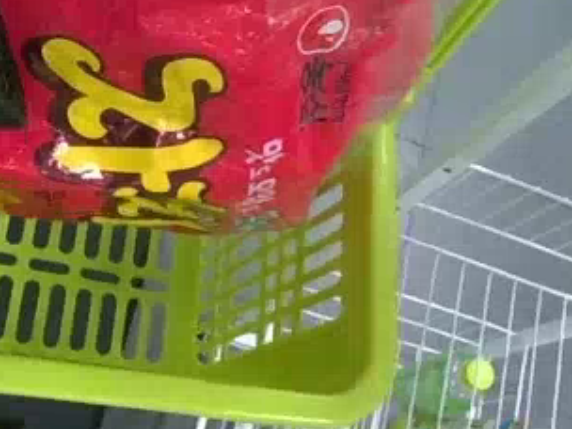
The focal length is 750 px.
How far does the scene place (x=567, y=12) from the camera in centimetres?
170.2

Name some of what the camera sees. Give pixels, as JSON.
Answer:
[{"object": "red snack bag", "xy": [145, 108]}, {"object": "basket", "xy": [70, 369]}]

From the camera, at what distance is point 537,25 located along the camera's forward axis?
5.471 feet

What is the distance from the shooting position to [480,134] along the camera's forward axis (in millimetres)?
444

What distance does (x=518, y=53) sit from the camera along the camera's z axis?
5.349 ft
